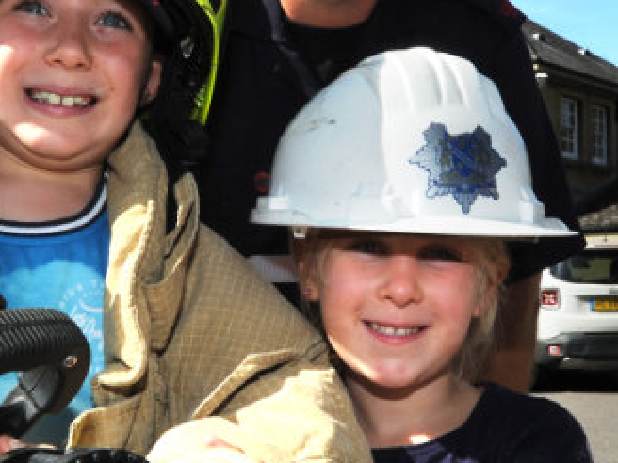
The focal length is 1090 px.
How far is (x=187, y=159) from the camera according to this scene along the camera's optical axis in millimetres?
1860

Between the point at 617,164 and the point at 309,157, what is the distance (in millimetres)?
35070

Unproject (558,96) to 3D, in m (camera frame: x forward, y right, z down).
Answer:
(32.44, 6.82, -3.78)

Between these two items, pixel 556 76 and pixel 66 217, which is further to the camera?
pixel 556 76

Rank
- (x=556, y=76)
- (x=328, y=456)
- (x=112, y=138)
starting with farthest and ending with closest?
(x=556, y=76)
(x=112, y=138)
(x=328, y=456)

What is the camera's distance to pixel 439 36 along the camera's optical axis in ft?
8.13

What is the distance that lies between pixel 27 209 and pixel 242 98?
0.82m

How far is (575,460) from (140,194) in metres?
0.74

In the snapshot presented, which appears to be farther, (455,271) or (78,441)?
(455,271)

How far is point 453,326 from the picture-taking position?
1.81 m

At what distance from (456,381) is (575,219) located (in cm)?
81

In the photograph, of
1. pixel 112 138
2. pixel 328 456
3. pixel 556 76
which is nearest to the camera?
pixel 328 456

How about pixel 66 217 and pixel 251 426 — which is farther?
pixel 66 217

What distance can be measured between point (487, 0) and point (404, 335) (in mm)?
1059

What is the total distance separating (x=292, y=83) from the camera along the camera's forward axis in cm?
240

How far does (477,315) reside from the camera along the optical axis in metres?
1.91

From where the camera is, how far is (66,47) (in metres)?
1.64

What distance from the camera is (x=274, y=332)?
1607 millimetres

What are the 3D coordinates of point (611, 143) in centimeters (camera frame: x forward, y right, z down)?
(3547, 898, -266)

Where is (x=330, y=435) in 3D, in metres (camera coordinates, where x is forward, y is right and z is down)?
(1.34, 0.02, 0.25)

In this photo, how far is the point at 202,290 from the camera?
1.61m

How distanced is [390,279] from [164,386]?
17.3 inches

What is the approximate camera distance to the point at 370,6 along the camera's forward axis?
8.21ft
